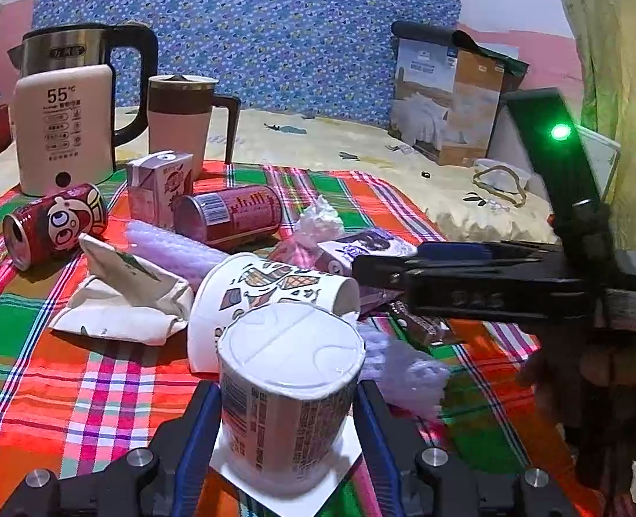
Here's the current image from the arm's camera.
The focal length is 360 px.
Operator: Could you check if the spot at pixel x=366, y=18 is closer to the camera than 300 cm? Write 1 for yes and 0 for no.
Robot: 1
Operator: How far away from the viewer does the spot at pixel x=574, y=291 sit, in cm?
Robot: 10.2 cm.
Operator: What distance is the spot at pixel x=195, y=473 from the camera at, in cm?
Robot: About 7.3 cm.
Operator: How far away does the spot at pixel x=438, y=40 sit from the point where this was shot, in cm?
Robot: The camera is 115.1 cm from the spot at pixel x=438, y=40.
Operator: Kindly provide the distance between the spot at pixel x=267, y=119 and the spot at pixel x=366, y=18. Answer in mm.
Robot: Around 688 mm.
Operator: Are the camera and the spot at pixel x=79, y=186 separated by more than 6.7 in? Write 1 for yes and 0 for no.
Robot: 1
